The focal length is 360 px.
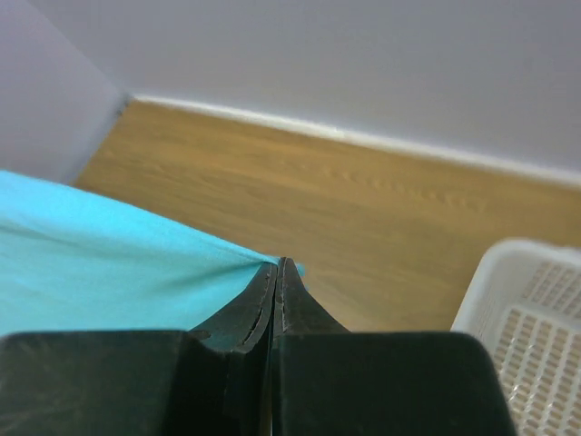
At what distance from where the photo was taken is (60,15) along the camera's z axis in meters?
0.758

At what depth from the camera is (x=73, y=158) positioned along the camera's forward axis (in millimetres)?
883

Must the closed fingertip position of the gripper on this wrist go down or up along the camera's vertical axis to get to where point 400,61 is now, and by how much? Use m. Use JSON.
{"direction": "up", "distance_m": 0.220}

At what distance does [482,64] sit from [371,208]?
23.3cm

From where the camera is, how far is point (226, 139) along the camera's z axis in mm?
720

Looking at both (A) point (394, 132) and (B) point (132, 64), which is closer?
(A) point (394, 132)

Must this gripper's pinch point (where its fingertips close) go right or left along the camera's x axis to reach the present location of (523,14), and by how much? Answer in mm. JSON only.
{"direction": "right", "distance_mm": 222}

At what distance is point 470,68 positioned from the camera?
1.347ft

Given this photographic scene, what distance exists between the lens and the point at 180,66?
72.2 cm

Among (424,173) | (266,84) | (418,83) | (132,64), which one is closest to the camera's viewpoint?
(418,83)

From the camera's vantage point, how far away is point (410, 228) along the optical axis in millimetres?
510

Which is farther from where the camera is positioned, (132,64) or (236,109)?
(132,64)

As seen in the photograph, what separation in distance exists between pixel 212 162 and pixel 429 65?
42.9cm

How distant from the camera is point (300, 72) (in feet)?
1.840

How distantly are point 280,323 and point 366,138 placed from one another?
1.840ft

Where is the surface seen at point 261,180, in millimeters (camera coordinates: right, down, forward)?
(-54, -72, 643)

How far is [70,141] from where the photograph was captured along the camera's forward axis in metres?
0.864

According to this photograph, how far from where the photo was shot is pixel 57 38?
78.4 cm

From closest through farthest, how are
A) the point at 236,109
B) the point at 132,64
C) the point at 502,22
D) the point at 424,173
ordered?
1. the point at 502,22
2. the point at 424,173
3. the point at 236,109
4. the point at 132,64

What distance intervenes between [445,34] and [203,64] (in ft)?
1.475

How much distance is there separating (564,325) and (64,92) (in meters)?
1.023

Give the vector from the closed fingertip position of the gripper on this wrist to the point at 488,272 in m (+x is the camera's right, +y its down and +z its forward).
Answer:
(0.200, 0.033, 0.203)

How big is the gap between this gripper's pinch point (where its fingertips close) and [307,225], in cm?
42.3

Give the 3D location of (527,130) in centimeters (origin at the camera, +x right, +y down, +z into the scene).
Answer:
(29.8, -11.4, 44.9)

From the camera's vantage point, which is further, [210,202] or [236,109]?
[236,109]

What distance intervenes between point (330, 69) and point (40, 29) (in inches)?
26.05

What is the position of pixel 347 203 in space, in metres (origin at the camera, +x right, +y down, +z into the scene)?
(0.086, -0.026, 0.563)
